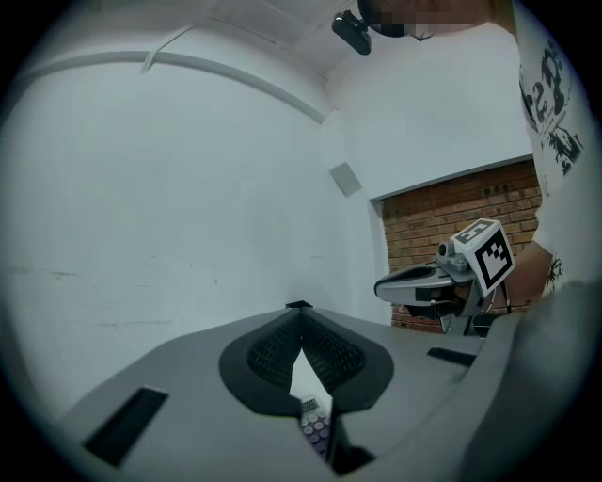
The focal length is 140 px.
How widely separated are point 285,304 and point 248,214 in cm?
44.3

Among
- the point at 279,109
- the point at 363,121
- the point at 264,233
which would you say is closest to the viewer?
the point at 264,233

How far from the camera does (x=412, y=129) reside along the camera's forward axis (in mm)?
700

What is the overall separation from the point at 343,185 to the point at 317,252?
59.8 cm

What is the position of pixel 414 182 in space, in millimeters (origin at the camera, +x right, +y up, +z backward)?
(744, 384, -758)

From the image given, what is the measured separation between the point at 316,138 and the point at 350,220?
2.350ft

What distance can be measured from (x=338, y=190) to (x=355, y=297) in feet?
2.737

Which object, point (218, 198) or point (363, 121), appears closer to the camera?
point (218, 198)

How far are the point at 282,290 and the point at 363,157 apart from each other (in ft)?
3.766

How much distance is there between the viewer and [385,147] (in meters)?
0.873

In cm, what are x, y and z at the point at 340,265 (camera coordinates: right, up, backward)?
(25.5, -17.4, -92.4)

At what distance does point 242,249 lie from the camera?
546mm

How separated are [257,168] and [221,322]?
0.695 metres

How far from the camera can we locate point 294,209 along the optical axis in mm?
750

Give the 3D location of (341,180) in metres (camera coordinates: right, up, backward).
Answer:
(0.306, 0.458, -1.019)

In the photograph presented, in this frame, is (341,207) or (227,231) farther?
(341,207)

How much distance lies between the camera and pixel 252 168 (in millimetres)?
622

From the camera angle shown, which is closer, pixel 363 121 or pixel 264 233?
pixel 264 233

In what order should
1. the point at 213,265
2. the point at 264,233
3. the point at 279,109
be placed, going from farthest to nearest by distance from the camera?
the point at 279,109 → the point at 264,233 → the point at 213,265

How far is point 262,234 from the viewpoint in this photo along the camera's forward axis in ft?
2.013

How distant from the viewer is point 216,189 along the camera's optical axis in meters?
0.507

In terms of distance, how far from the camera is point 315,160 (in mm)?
938

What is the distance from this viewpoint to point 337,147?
964 mm
